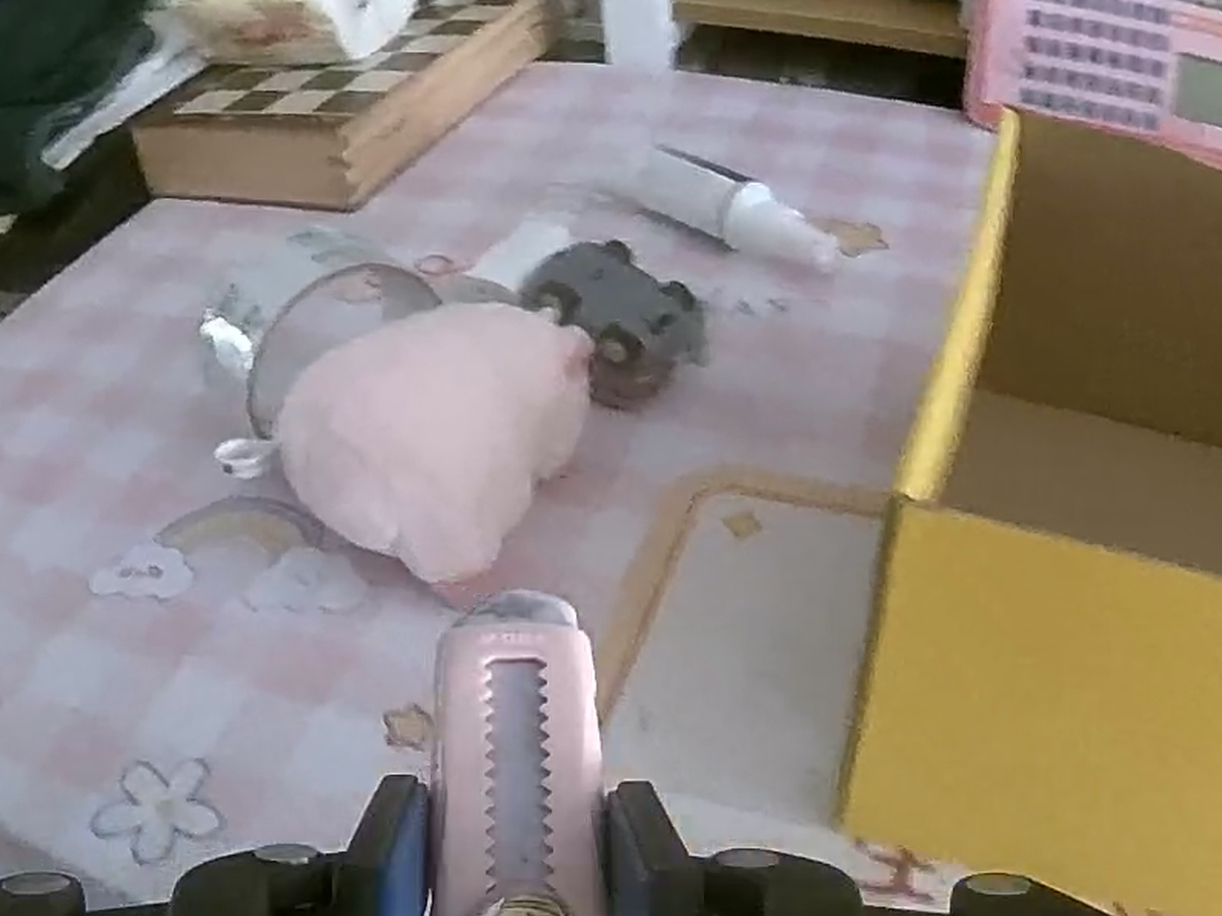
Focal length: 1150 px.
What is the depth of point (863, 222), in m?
0.520
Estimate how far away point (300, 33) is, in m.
0.594
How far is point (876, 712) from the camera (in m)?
0.249
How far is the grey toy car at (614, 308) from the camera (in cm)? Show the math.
Actual size ~ 6.5 cm
Endpoints: (567, 246), (670, 381)
Size in the image = sqrt((670 - 567)**2 + (381 - 246)**2) = 170 px
Depth = focal length * actual size / size in the image = 1150 * 6.5 / 170 = 44.0 cm
